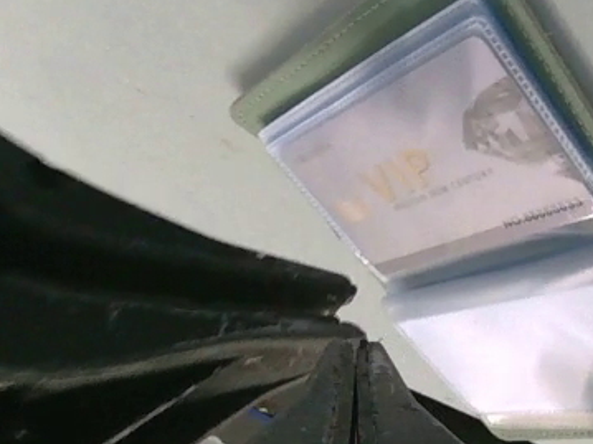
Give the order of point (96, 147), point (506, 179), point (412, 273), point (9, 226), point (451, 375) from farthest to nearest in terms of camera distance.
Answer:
1. point (96, 147)
2. point (451, 375)
3. point (412, 273)
4. point (506, 179)
5. point (9, 226)

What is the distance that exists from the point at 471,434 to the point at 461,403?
0.066ft

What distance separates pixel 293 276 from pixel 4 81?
0.203 meters

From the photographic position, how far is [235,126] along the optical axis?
244 mm

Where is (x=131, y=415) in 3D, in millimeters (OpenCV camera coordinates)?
(-34, 40, 149)

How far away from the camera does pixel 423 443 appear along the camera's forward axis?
0.289 ft

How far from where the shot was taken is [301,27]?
200 millimetres

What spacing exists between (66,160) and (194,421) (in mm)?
199

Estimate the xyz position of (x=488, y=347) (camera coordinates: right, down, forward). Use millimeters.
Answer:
(63, 41, 227)

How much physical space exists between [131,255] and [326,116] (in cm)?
8.1

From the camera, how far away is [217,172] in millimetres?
267

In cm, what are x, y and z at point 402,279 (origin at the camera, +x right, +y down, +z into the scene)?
(3.5, 1.9, 23.4)

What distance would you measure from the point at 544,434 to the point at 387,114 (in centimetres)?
13.7

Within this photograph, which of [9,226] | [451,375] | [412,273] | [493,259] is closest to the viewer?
[9,226]

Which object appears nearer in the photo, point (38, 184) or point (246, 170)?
point (38, 184)

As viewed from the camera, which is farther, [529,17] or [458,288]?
[458,288]

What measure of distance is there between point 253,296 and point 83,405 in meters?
0.044

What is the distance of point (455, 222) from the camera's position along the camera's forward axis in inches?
7.93

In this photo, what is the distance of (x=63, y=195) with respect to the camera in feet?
0.472

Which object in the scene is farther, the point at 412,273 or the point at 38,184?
the point at 412,273

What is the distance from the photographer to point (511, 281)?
20.2cm

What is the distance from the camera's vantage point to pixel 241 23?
0.213 m

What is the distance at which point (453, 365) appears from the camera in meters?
0.248
